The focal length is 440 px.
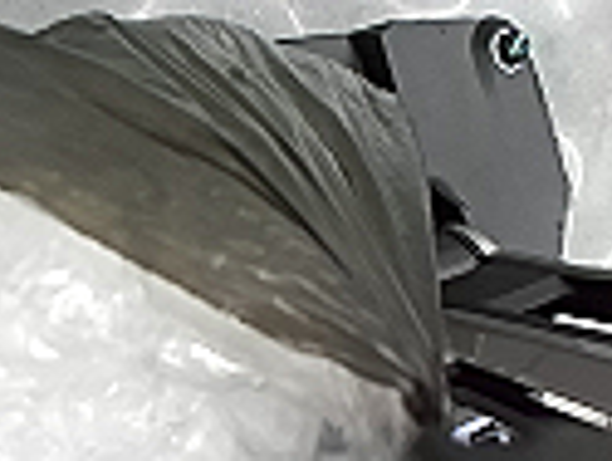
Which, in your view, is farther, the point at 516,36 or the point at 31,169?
the point at 516,36

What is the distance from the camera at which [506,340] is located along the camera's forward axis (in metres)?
0.234

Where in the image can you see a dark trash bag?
[242,159]

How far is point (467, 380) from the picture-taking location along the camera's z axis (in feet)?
0.867

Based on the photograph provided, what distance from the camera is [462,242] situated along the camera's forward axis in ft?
1.074

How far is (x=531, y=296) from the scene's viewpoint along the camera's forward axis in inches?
11.85

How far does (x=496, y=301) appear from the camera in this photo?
0.982ft

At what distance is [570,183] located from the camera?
599 mm

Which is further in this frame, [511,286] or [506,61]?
[506,61]

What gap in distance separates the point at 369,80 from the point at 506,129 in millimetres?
183

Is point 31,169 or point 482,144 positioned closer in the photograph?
point 31,169

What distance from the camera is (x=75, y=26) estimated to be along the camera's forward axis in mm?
175

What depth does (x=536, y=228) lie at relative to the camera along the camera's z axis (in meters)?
0.567

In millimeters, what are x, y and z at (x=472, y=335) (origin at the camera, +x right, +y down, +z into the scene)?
(91, 58, 248)

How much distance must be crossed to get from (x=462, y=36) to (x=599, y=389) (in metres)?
0.463

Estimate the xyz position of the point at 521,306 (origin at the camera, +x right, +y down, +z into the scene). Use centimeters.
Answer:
(13.9, 4.9, 29.5)

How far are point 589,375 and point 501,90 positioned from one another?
0.441 metres

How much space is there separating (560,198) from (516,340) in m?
0.432
